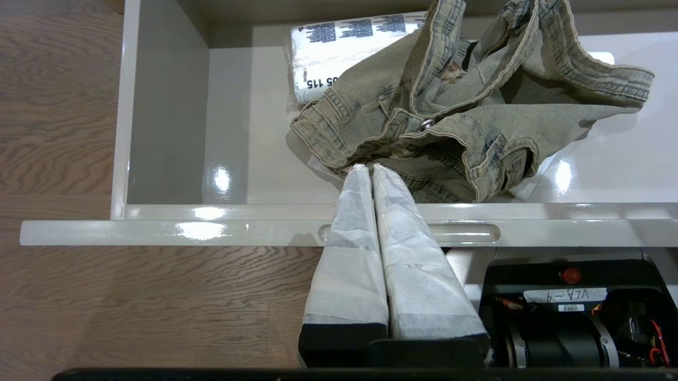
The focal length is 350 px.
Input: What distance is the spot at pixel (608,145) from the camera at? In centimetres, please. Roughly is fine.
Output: 46 cm.
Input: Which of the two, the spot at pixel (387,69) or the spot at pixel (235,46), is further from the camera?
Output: The spot at pixel (235,46).
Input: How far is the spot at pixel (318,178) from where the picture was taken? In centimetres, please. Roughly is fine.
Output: 47 cm.
